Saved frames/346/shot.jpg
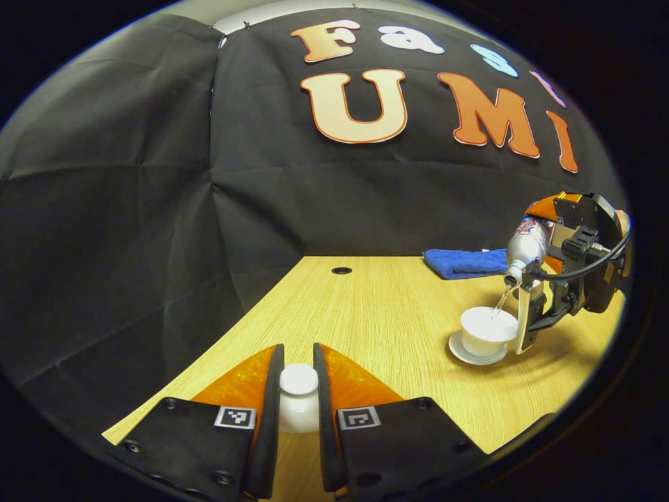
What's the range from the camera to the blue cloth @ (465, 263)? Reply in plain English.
Its depth is about 50cm.

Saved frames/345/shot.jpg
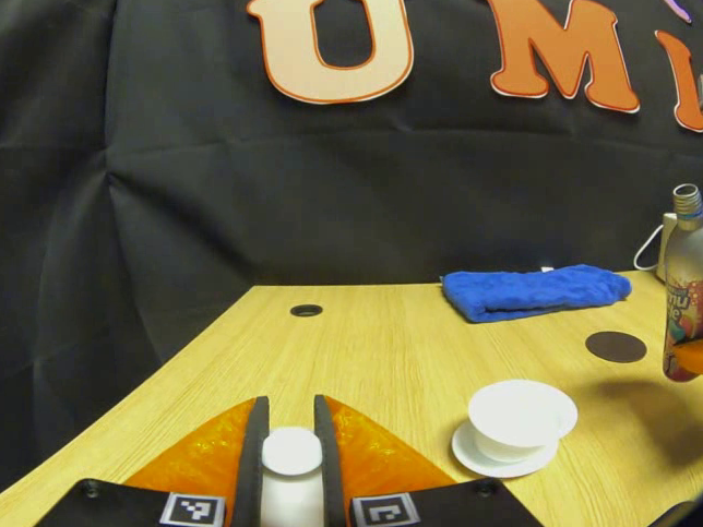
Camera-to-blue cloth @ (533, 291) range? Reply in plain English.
Its depth is about 51cm.

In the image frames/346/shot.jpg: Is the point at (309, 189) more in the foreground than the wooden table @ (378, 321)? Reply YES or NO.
NO.

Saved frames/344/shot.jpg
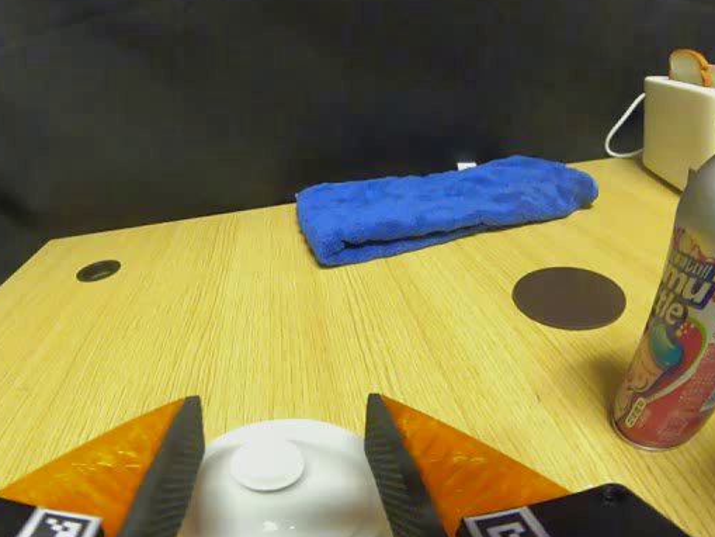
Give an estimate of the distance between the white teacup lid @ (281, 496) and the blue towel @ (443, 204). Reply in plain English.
Roughly 38cm in a straight line.

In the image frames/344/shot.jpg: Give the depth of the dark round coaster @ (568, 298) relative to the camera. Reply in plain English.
Estimated at 33cm.

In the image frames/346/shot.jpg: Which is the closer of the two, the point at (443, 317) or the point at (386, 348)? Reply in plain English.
The point at (386, 348) sits closer.

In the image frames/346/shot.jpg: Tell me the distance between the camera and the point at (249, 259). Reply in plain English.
70cm from the camera.

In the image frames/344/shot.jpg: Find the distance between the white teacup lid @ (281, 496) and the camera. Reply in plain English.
Estimated at 12cm.

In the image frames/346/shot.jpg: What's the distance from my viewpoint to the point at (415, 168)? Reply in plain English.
Around 59cm.

